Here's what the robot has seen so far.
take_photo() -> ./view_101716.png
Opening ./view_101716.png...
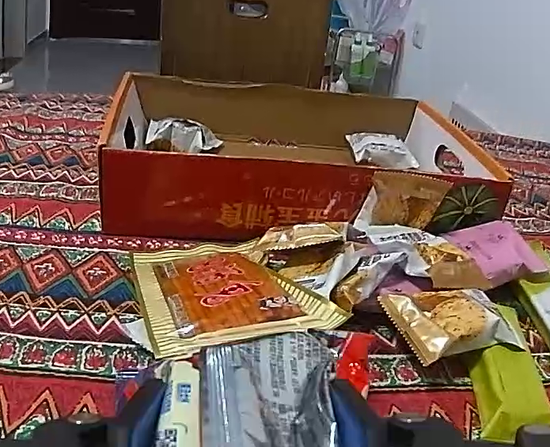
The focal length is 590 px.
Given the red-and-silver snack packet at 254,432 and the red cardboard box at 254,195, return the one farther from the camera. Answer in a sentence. Of the red-and-silver snack packet at 254,432 and the red cardboard box at 254,195, the more distant from the viewpoint is the red cardboard box.
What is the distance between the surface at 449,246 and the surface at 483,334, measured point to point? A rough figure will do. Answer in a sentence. distance from the surface at 449,246 to the surface at 483,334 is roughly 0.08 m
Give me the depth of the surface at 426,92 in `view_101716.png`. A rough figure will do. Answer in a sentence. The camera sees the surface at 426,92 in `view_101716.png` at a depth of 1.91 m.
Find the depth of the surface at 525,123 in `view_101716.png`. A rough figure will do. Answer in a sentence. From the look of it, the surface at 525,123 in `view_101716.png` is 1.34 m from the camera.
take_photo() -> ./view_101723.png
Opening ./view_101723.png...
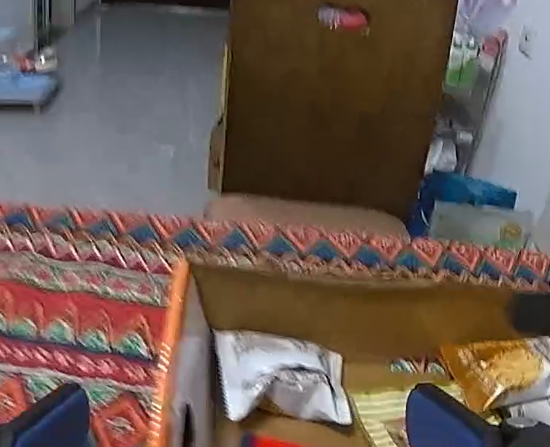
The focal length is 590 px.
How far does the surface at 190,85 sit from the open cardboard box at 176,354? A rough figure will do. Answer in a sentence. The real-world distance between the open cardboard box at 176,354 and the surface at 190,85 is approximately 2.78 m.
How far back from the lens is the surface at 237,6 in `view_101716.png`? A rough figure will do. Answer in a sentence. The surface at 237,6 in `view_101716.png` has a depth from the camera of 1.28 m.
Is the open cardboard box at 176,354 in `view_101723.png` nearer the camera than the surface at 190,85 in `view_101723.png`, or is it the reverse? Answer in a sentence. Between the open cardboard box at 176,354 in `view_101723.png` and the surface at 190,85 in `view_101723.png`, the lens is nearest to the open cardboard box at 176,354 in `view_101723.png`.
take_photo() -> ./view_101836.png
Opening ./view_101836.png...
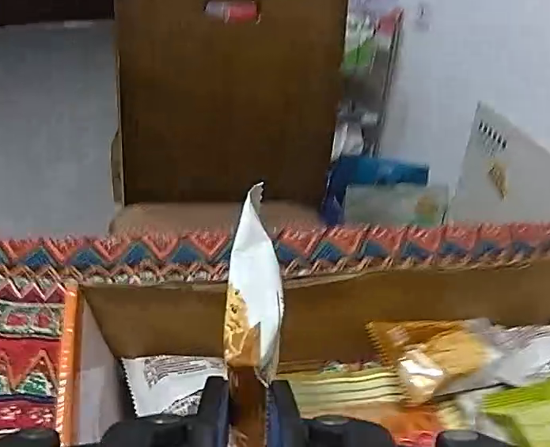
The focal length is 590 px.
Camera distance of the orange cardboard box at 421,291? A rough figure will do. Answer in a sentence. The distance between the lens and the orange cardboard box at 421,291 is 0.32 m.
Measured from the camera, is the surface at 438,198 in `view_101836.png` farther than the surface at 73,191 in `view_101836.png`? No.
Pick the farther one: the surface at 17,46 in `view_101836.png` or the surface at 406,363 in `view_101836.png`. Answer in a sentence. Between the surface at 17,46 in `view_101836.png` and the surface at 406,363 in `view_101836.png`, the more distant from the lens is the surface at 17,46 in `view_101836.png`.
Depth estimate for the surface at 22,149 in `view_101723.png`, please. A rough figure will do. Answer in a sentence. The depth of the surface at 22,149 in `view_101723.png` is 2.13 m.
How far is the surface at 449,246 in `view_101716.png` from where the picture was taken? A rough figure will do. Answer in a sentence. From where the picture was taken, the surface at 449,246 in `view_101716.png` is about 0.40 m away.
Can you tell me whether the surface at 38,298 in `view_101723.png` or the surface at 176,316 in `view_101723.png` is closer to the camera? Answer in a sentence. Looking at the surface at 38,298 in `view_101723.png` and the surface at 176,316 in `view_101723.png`, the camera sits closer to the surface at 176,316 in `view_101723.png`.
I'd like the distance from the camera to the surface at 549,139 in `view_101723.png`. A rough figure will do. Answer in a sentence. The distance from the camera to the surface at 549,139 in `view_101723.png` is 1.47 m.
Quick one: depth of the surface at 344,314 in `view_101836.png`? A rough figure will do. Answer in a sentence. The picture puts the surface at 344,314 in `view_101836.png` at a depth of 0.31 m.
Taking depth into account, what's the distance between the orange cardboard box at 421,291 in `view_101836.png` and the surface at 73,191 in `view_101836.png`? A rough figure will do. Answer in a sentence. As the crow flies, the orange cardboard box at 421,291 in `view_101836.png` to the surface at 73,191 in `view_101836.png` is 1.84 m.
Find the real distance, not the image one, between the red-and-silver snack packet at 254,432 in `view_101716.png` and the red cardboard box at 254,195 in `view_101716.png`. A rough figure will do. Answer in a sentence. The straight-line distance between the red-and-silver snack packet at 254,432 in `view_101716.png` and the red cardboard box at 254,195 in `view_101716.png` is 0.31 m.
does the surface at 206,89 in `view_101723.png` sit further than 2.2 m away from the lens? Yes.
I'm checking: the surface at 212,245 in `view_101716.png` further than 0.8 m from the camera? No.
